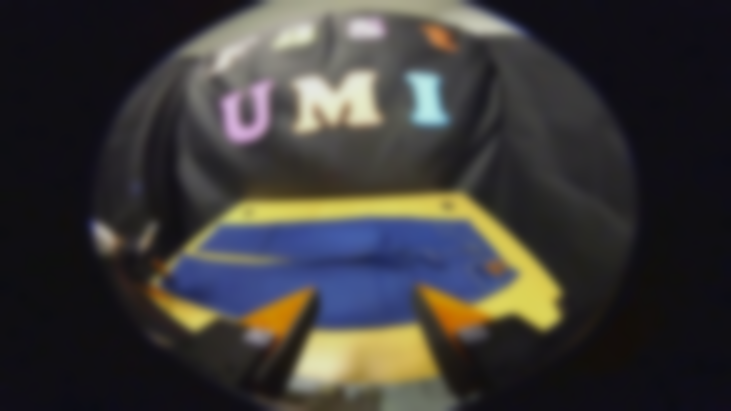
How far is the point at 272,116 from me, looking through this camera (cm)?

That's 62cm.

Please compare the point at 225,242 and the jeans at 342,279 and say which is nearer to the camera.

The jeans at 342,279 is in front.

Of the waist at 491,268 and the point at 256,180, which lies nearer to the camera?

The waist at 491,268.

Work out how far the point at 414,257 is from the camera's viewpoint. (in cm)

Close to 40cm.

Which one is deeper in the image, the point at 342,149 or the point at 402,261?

The point at 342,149 is the more distant one.

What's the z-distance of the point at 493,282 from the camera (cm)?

Approximately 29cm.

